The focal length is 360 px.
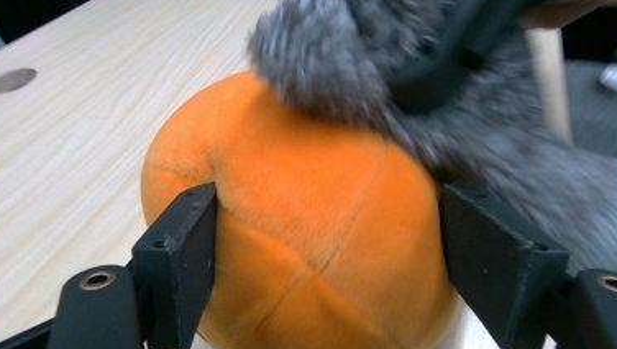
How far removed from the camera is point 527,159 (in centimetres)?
9.2

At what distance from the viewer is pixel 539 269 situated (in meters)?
0.07

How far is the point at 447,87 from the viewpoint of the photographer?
8.7cm

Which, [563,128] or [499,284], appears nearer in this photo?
[499,284]

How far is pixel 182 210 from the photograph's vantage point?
7.8cm

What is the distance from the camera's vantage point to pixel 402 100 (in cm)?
8.7

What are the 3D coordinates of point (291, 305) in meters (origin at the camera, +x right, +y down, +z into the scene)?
(-0.004, 0.032, 0.086)

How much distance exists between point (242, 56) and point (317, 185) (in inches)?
12.01

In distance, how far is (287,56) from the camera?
78mm

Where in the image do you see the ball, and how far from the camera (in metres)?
(304, 258), 0.092 metres

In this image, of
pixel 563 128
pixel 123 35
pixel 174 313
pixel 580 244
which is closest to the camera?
pixel 174 313

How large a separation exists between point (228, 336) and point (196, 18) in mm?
437

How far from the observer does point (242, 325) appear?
8.4 centimetres

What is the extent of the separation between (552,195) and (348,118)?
5.5 cm

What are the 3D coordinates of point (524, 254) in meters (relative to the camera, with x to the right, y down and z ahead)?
(0.040, 0.015, 0.066)

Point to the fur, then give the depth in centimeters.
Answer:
(345, 53), 7.8 centimeters

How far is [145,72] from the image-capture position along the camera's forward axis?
357 millimetres

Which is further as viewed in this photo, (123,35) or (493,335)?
(123,35)

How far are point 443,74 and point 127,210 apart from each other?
0.22 meters
